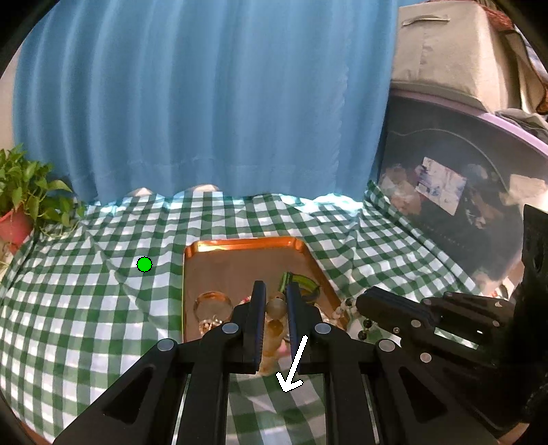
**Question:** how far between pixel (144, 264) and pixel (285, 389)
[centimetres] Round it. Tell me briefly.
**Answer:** 33cm or so.

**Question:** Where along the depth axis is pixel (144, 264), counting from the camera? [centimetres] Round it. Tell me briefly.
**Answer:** 35cm or so.

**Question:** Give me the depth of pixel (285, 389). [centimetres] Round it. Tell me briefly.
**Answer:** Around 21cm.

